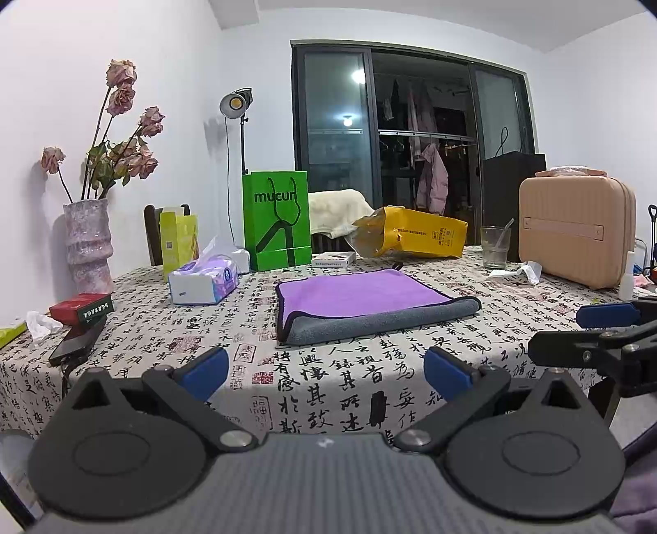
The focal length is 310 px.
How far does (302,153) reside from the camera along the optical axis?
2255mm

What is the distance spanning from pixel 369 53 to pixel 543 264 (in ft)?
7.83

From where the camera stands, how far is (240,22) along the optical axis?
5.966 ft

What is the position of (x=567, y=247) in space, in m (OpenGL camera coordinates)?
(0.523, 0.057, -0.514)

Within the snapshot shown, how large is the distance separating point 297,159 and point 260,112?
1.571 ft

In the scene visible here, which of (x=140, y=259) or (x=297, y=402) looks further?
(x=140, y=259)

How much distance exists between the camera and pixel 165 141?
120.5cm

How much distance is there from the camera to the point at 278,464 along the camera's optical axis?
51mm

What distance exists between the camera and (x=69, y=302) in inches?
17.21

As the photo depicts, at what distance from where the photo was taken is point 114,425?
0.173 ft

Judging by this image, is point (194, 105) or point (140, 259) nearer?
point (140, 259)

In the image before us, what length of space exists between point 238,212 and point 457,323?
1890 millimetres

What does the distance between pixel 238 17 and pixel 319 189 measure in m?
1.67

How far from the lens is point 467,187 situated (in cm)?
355.5

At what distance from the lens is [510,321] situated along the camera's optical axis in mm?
384

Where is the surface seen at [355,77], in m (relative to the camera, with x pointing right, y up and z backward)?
(0.237, 1.634, -2.178)

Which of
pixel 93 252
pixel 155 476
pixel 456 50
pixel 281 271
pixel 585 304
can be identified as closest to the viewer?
pixel 155 476

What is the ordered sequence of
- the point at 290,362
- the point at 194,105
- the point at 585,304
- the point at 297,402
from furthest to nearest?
the point at 194,105
the point at 585,304
the point at 290,362
the point at 297,402

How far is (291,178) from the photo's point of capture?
2.683 ft

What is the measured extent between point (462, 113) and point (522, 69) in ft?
3.81

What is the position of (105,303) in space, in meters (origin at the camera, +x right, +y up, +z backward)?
(-0.433, -0.059, -0.482)

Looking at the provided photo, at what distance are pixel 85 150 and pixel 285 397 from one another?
33.87 inches

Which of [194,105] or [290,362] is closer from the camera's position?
[290,362]
